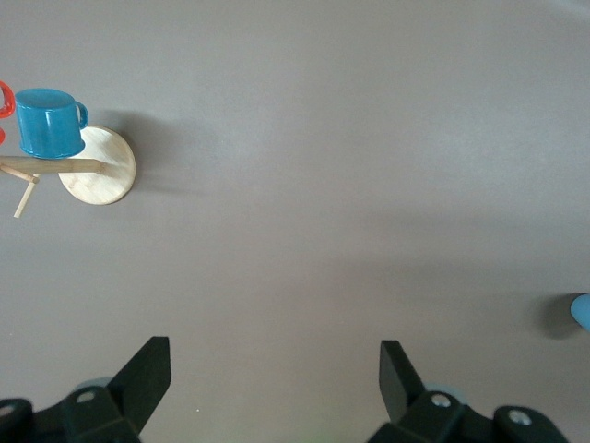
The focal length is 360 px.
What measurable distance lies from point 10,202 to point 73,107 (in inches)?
11.09

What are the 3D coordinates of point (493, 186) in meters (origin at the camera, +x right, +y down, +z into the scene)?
(0.330, -0.065, 0.599)

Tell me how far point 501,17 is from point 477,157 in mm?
218

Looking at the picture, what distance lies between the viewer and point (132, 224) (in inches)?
24.47

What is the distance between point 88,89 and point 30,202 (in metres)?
0.223

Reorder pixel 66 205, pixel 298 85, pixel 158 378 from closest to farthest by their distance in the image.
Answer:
1. pixel 158 378
2. pixel 298 85
3. pixel 66 205

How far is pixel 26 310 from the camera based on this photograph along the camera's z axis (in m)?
0.650

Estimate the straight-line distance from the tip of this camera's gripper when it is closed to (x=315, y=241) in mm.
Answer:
458

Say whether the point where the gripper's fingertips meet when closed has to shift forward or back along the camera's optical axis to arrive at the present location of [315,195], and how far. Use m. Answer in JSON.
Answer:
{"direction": "forward", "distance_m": 0.442}

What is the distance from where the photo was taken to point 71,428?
96 mm

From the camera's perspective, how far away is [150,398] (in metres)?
0.135

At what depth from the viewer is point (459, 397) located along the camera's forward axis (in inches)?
26.03

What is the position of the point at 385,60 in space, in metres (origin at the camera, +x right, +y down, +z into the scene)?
(0.141, -0.265, 0.570)

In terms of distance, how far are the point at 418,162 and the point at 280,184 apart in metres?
0.234

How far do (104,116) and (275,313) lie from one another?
1.457ft

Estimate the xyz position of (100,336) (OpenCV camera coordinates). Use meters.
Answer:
(-0.366, 0.205, 0.656)

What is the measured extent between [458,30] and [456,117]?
133mm

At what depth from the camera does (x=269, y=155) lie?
23.53 inches

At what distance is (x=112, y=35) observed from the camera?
0.572 m

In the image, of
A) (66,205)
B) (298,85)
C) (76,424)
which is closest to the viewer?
(76,424)

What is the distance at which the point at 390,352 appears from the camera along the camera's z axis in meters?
0.139

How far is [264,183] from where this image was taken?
605mm

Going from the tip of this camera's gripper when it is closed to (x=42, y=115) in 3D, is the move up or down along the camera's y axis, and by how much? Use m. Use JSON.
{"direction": "up", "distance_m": 0.199}

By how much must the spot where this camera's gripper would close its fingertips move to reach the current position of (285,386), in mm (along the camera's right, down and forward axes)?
(-13, 238, 500)

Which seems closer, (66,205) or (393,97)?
(393,97)

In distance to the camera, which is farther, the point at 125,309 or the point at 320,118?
the point at 125,309

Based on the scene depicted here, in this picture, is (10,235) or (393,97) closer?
(393,97)
